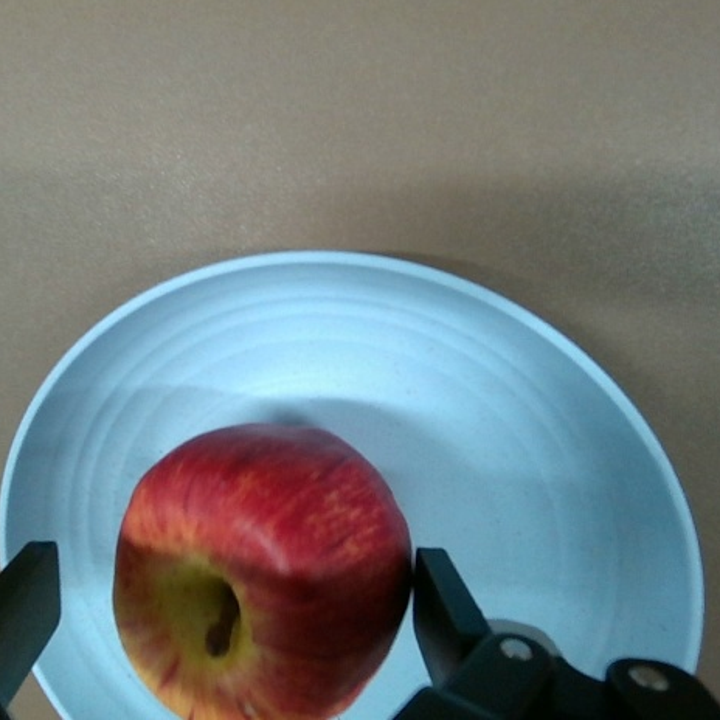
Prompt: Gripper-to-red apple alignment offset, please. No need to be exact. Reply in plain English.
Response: Correction is 1 cm right and 2 cm up.

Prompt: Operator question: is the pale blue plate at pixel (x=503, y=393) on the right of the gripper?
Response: yes

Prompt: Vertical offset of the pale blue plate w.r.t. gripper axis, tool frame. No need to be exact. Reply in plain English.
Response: 5 cm up relative to the gripper axis.

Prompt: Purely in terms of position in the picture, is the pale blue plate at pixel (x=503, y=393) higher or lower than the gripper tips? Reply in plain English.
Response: In the picture, the pale blue plate at pixel (x=503, y=393) appears higher than the gripper tips.

